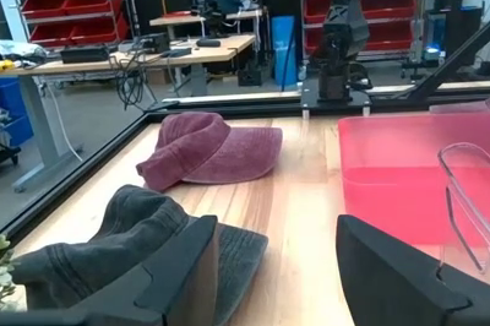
To center the gripper on the maroon cap near (x=208, y=152), go left or right?

left

if the hand moves 0.9 m straight ahead, does it still fall short of the maroon cap near (x=208, y=152)

no

